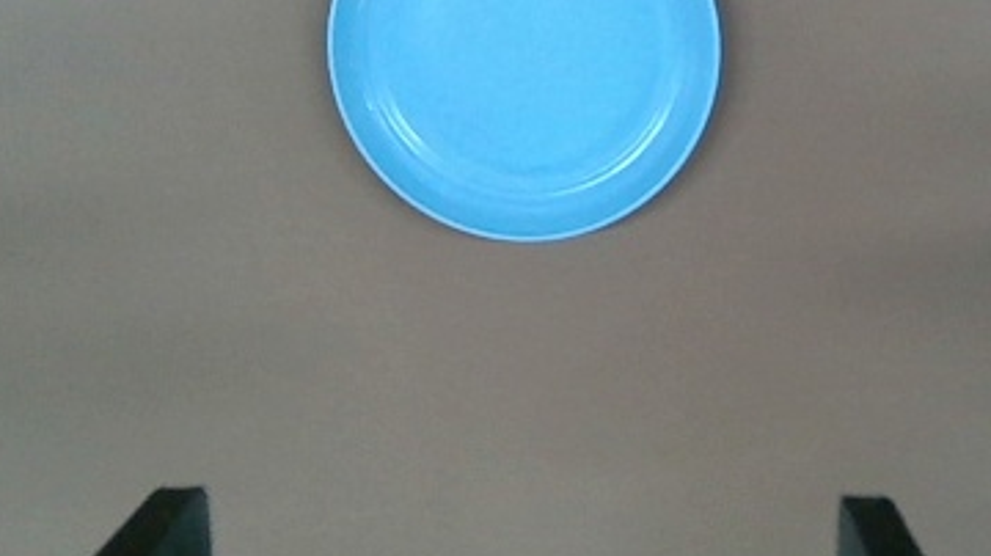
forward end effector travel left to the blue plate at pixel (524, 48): 40.4 centimeters.
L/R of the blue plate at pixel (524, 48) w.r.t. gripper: Left.
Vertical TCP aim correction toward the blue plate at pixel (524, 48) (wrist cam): Up.
